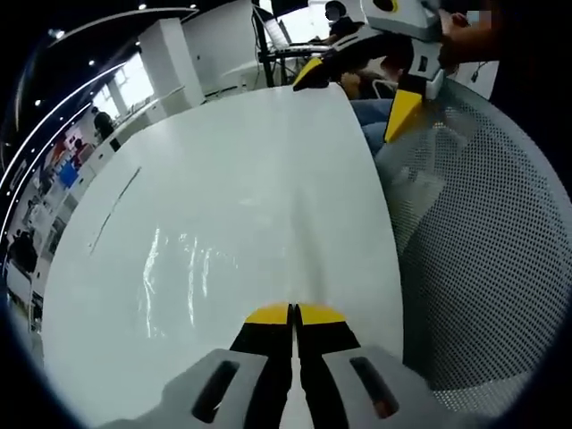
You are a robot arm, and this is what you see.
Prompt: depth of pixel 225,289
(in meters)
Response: Approx. 0.182 m

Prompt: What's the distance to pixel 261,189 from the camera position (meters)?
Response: Approx. 0.264 m

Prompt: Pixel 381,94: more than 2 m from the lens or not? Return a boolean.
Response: False

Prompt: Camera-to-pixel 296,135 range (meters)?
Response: Approx. 0.342 m

